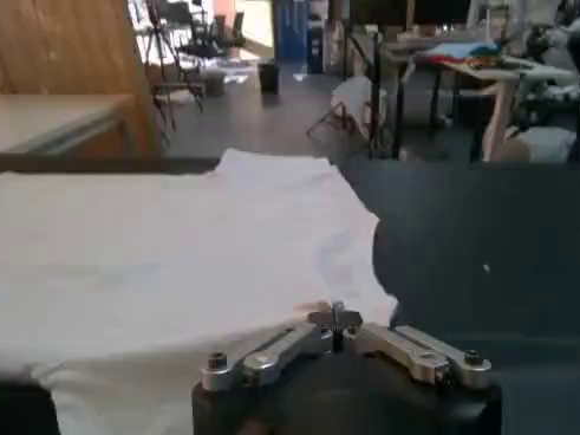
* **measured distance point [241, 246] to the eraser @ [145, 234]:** no eraser in this image
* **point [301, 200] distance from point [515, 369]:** 330mm
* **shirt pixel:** [147, 259]
